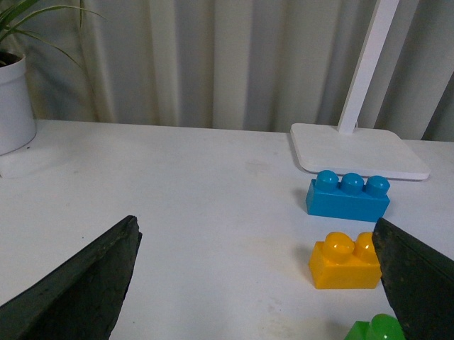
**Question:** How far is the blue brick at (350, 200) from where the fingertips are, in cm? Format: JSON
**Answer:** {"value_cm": 30.5}

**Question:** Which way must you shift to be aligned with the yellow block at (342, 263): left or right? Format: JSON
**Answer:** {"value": "right"}

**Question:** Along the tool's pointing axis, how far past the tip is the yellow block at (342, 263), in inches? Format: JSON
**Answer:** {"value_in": 4.5}

